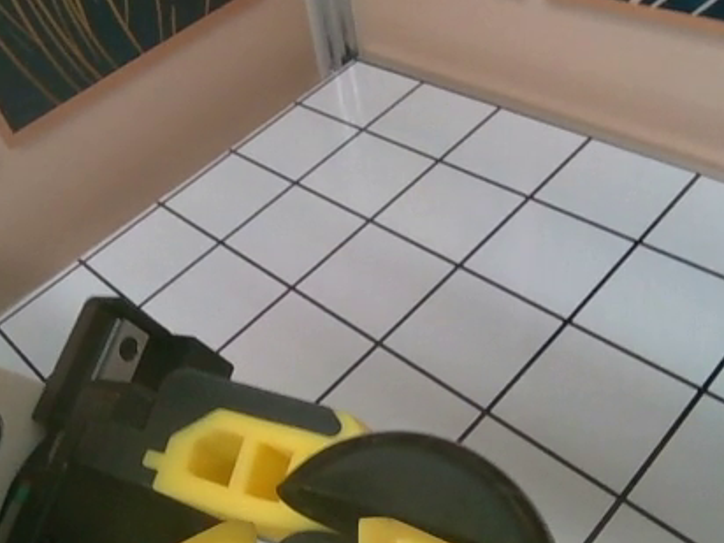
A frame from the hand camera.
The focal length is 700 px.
### Which is closer to where the photo was taken from, pixel (x=122, y=448) or pixel (x=187, y=224)?
Pixel (x=122, y=448).

### What's the distance from my viewpoint to pixel (x=99, y=227)?
Approximately 69.3 cm.

### Which has the lower depth value, pixel (x=50, y=194) or pixel (x=341, y=480)?
Pixel (x=341, y=480).

### Estimate the real-world distance between pixel (x=122, y=448) and pixel (x=341, y=480).
Approximately 5.1 cm.

### I'm wondering how far pixel (x=50, y=194) is from pixel (x=58, y=424).
Approximately 59.7 cm.

### What is the Euclidean distance between pixel (x=187, y=224) and pixel (x=343, y=406)?
Approximately 27.5 cm.

